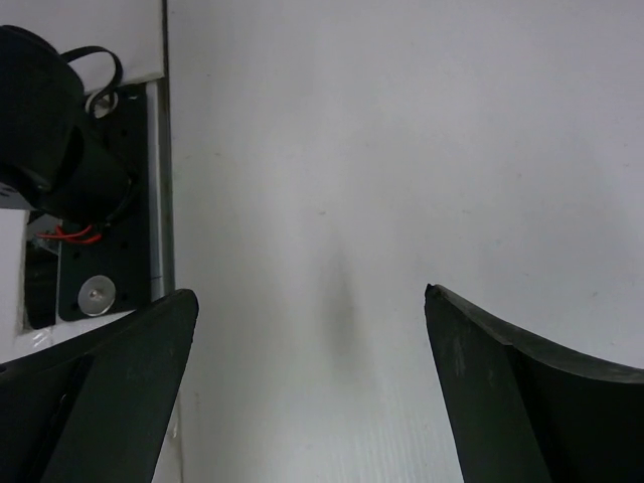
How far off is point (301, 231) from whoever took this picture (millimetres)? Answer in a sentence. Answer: The estimated depth of point (301, 231) from the camera is 287 mm.
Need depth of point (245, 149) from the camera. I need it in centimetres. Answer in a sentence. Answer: From where the picture was taken, point (245, 149) is about 31.5 cm away.
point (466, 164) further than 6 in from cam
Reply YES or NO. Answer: YES
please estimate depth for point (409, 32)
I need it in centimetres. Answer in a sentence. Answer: From the lens, point (409, 32) is about 32.2 cm away.
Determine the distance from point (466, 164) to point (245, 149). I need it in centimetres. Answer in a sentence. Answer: Point (466, 164) and point (245, 149) sit about 16.8 cm from each other.
